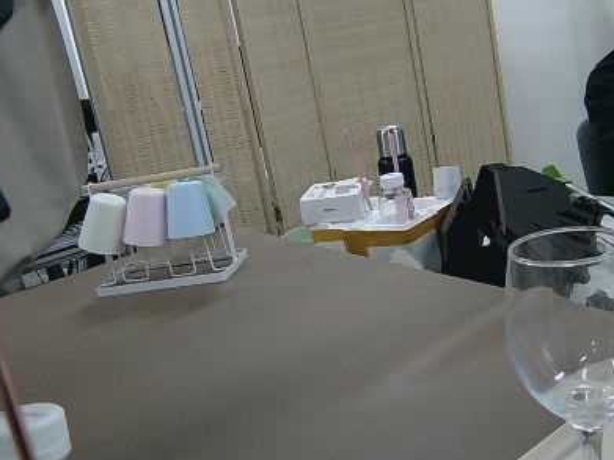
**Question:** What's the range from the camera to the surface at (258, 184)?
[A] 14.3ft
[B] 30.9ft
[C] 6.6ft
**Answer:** C

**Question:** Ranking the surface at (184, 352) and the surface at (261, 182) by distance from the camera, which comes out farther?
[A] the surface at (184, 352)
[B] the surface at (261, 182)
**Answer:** B

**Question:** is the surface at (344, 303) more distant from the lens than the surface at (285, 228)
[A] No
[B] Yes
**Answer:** A

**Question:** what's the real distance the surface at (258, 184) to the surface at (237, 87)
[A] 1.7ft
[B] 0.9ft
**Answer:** B

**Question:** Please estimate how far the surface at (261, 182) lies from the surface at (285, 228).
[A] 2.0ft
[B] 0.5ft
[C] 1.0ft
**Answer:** B

